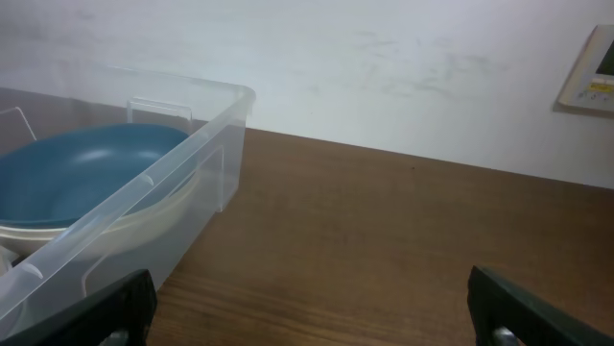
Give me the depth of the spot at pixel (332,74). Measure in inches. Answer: 22.1 inches
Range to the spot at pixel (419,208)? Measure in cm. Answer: 45.2 centimetres
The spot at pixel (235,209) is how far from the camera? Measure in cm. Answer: 40.1 centimetres
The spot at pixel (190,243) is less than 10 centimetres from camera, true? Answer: nope
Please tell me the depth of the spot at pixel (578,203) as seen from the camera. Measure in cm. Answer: 52.0 centimetres
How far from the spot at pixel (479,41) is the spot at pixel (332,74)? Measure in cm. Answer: 24.0 centimetres
